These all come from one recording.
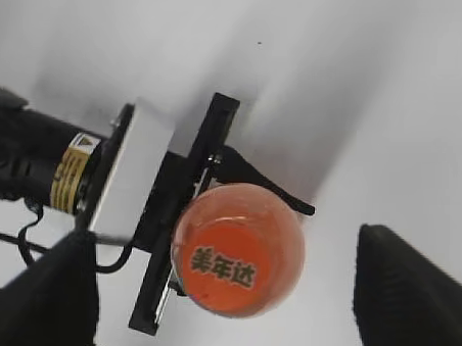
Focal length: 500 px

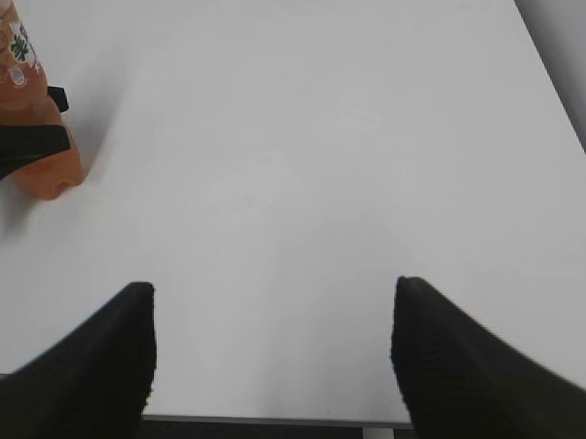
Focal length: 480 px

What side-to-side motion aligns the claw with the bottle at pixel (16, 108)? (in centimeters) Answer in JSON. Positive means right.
{"right_cm": -18.7}
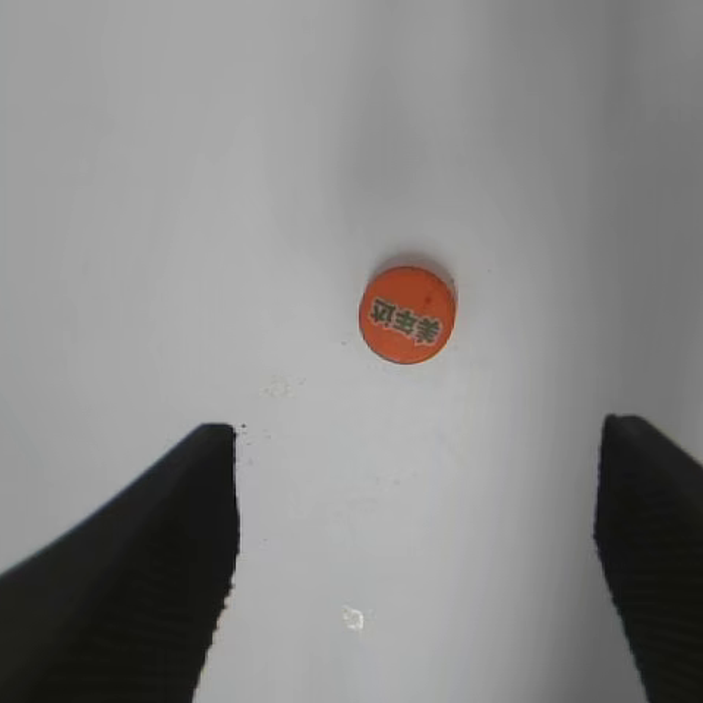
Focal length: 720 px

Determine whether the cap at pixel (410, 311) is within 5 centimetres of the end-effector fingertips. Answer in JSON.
{"result": false}
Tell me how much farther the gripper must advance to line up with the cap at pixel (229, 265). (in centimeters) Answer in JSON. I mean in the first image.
{"result_cm": 3.5}
